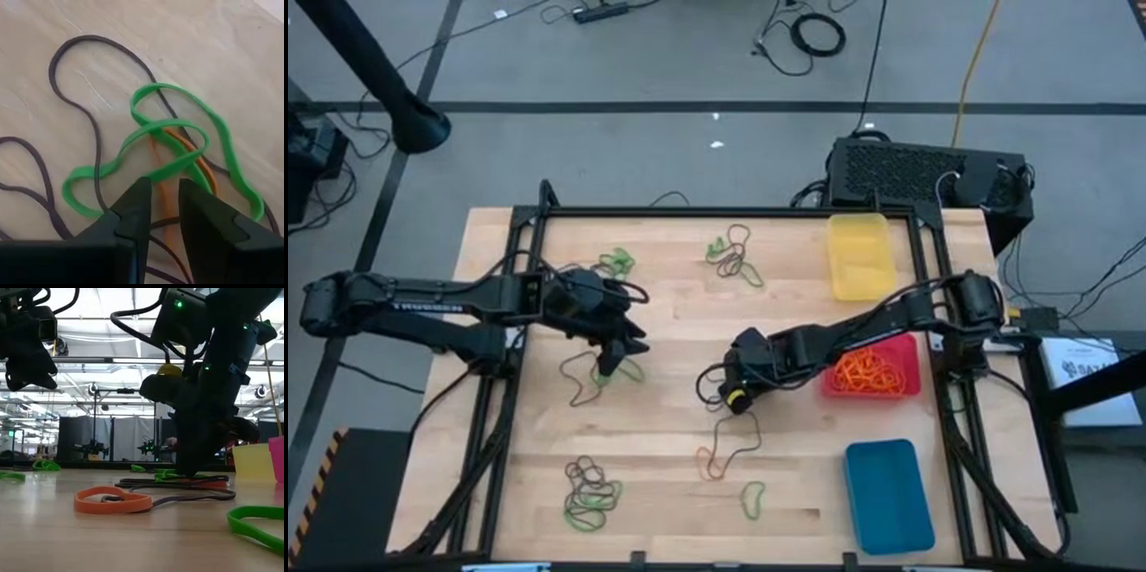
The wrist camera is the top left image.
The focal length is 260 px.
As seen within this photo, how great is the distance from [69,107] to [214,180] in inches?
3.11

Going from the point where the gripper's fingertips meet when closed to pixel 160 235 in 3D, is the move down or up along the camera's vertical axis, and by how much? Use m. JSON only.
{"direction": "down", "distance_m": 0.026}

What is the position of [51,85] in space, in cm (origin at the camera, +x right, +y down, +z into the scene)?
(-4.6, -2.9, 13.0)

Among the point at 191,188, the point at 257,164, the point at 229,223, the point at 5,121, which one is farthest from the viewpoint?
the point at 5,121

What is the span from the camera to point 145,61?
121 mm

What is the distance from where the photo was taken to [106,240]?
0.058 meters

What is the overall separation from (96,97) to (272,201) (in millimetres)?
94

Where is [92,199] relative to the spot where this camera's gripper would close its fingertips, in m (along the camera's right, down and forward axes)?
(-0.035, 0.010, 0.019)

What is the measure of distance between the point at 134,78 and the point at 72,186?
2.46 inches

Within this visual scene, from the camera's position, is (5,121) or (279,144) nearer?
(279,144)

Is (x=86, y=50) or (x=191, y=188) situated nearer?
(x=191, y=188)

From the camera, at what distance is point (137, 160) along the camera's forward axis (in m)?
0.123

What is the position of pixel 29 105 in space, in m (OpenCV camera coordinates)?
(-0.059, -0.019, 0.134)

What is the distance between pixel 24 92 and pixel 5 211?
0.213 ft

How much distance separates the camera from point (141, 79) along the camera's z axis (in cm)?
12.2

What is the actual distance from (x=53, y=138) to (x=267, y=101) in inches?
4.07

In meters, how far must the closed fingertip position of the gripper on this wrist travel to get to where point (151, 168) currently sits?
0.016

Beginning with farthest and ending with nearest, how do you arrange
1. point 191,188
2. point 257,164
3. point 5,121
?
1. point 5,121
2. point 257,164
3. point 191,188

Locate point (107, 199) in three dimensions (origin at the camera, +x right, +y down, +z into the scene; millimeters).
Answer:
(-17, 29, 127)

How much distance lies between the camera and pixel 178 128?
0.118 m

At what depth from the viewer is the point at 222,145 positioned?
0.115m

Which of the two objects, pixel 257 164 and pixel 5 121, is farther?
pixel 5 121

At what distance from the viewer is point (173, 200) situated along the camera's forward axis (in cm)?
12.0

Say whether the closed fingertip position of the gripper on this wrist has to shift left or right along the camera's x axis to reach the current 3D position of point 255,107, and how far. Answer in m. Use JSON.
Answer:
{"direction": "right", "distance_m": 0.040}

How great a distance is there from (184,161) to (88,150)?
0.047 metres

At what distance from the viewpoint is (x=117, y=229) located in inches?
2.47

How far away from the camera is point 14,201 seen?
13.7cm
